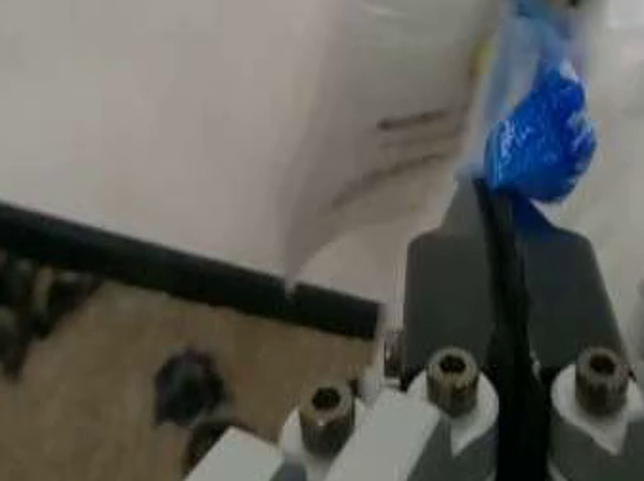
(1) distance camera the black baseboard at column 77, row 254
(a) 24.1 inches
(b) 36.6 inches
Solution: a
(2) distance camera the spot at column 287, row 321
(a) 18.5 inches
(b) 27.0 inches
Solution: b
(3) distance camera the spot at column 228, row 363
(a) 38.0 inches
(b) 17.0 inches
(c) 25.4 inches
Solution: c
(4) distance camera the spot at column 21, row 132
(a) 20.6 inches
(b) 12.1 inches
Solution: a
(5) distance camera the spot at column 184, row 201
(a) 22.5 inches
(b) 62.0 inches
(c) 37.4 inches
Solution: a
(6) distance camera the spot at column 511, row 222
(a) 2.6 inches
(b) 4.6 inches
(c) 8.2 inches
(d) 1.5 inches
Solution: b
